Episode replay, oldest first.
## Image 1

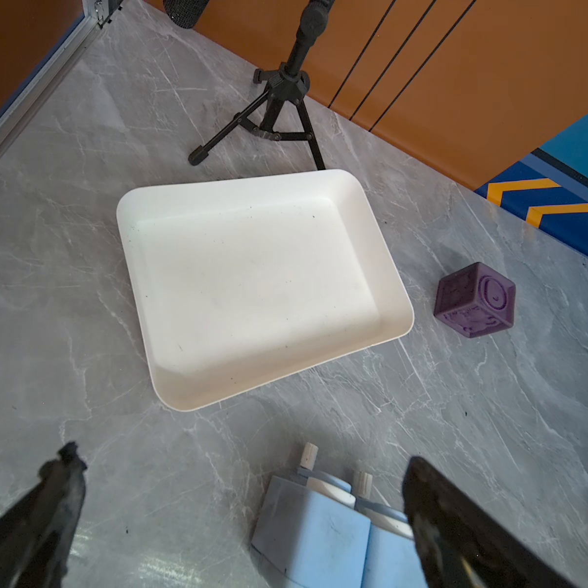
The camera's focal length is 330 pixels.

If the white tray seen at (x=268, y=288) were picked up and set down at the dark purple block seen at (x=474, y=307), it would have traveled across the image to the right.
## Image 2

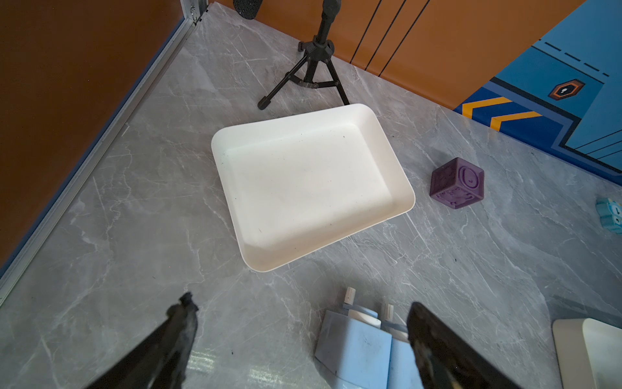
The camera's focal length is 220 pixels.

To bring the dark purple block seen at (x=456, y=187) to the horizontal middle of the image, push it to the left.
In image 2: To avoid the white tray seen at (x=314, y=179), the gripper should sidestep left.
